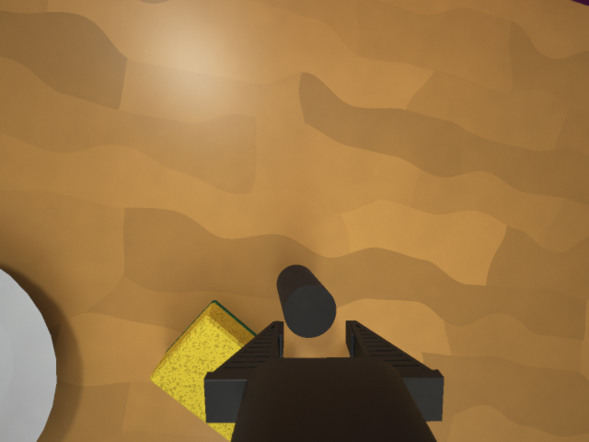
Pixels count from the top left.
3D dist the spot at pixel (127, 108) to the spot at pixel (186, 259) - 125 millimetres
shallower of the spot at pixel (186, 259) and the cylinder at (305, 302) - the cylinder at (305, 302)
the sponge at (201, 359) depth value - 192 millimetres
